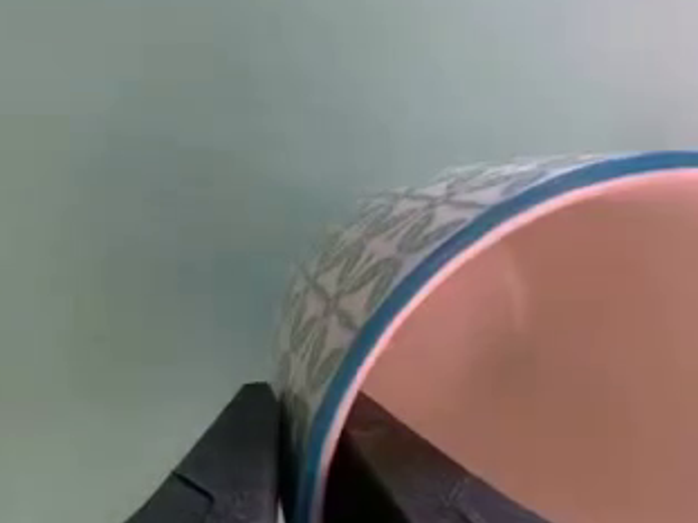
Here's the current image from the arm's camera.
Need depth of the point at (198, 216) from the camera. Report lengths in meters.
0.20 meters

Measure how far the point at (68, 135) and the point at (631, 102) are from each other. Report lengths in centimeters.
19 centimeters

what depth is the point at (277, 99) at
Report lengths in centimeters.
21 centimeters

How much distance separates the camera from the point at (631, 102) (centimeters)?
26 centimeters

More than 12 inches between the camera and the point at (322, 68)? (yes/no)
no

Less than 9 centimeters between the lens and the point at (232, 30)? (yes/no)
no

